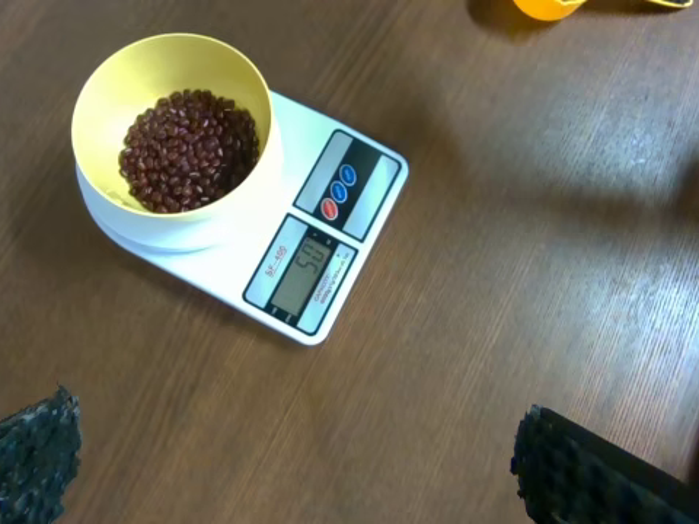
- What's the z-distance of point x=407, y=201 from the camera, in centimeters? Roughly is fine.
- about 36 centimeters
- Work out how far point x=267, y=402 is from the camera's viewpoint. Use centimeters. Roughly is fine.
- about 32 centimeters
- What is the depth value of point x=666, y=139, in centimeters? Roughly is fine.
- about 39 centimeters
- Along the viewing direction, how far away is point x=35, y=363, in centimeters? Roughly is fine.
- about 31 centimeters
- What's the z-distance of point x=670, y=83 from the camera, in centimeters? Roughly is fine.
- about 40 centimeters
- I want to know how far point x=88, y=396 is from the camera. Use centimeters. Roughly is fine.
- about 31 centimeters
